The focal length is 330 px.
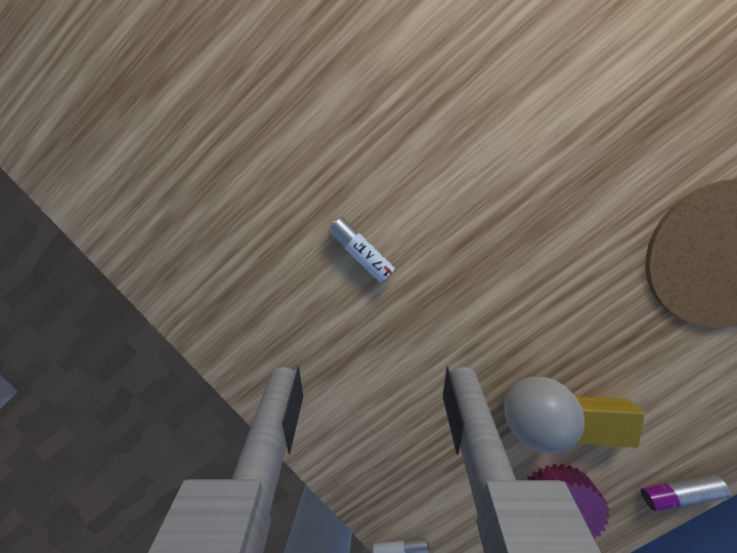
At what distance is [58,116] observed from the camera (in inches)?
8.91

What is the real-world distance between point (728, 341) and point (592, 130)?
0.172 metres

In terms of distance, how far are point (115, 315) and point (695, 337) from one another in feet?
4.120

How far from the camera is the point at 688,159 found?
0.205 m

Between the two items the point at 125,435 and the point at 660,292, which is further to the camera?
the point at 125,435

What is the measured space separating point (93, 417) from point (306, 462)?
47.31 inches

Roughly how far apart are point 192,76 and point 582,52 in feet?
0.804

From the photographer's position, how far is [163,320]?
0.816 ft

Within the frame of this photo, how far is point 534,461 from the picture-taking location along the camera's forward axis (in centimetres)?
24.9

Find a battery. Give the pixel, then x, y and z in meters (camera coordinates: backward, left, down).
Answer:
(360, 249), at (-0.214, 0.005, -0.018)

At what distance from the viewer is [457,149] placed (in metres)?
0.213

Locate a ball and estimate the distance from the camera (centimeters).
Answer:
(544, 415), 19.7 centimeters

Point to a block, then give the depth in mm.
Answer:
(611, 422), 220 mm

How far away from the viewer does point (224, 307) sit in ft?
0.799

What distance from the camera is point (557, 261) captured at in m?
0.221

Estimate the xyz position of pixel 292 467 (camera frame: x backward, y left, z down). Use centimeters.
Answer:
(-26.4, 6.1, 15.3)

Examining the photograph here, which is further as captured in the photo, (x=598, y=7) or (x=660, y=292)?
(x=660, y=292)

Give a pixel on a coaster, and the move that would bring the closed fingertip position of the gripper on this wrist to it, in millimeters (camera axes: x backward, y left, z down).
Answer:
(697, 257), offset (-69, -209, -58)

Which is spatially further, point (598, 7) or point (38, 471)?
point (38, 471)

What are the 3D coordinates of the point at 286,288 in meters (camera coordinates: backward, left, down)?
(-0.238, 0.060, 0.009)

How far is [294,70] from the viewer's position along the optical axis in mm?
211
